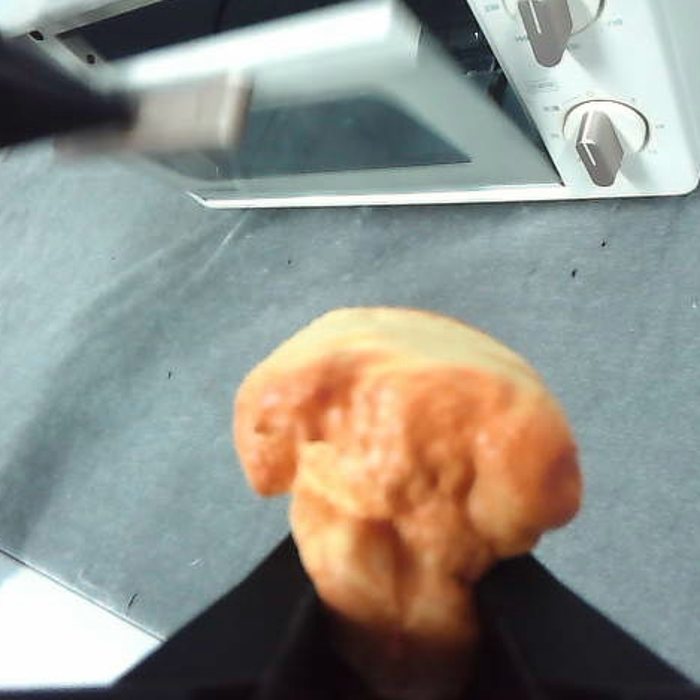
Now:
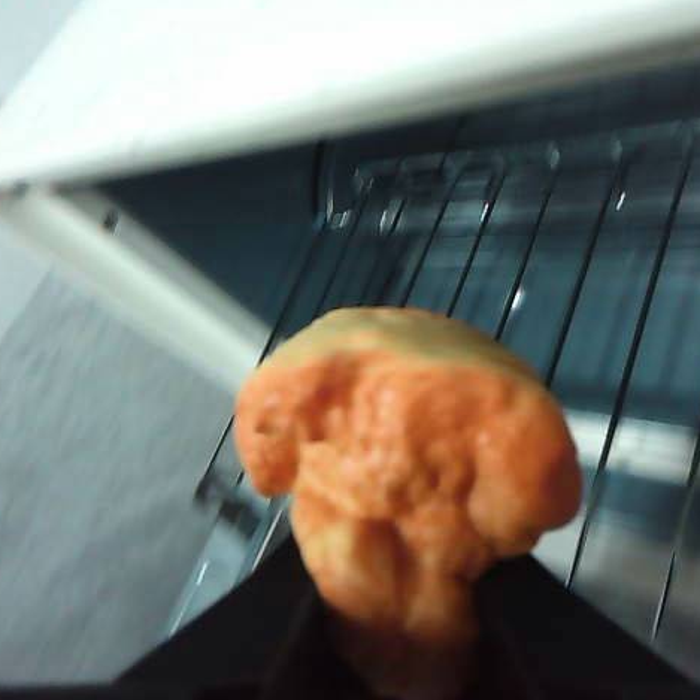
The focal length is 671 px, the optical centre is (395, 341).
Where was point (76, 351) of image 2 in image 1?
[42, 203]
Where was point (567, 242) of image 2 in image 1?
hidden
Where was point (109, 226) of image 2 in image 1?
[91, 60]
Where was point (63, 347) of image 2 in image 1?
[30, 202]
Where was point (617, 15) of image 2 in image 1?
out of view
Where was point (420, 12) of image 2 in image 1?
out of view
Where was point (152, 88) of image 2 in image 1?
out of view
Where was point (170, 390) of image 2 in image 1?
[124, 216]
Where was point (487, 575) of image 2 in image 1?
on the gripper
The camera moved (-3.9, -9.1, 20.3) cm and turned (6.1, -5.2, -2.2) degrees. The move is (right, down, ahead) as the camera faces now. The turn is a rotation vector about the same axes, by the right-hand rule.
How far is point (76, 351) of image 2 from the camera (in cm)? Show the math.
Same point in image 1: (42, 203)
Lens distortion: small
Corrected for the turn = (42, 203) rotated by (-6.1, 5.2, 2.2) degrees = (125, 269)
Disparity in y = 269 − 351 = -82 px
Pixels from centre = 269 − 341 = -72 px
Depth = (focal length × move down − pixels from centre × move ahead) / disparity = (671 × (-9.1) − (-72) × 20.3) / (-82) = (-6106.1 − (-1461.6)) / (-82) = -4644.5 / (-82) = 56.6 cm
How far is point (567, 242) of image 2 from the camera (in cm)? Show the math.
Same point in image 1: hidden, so can't triangulate
Estimated depth ≈ 29.5 cm
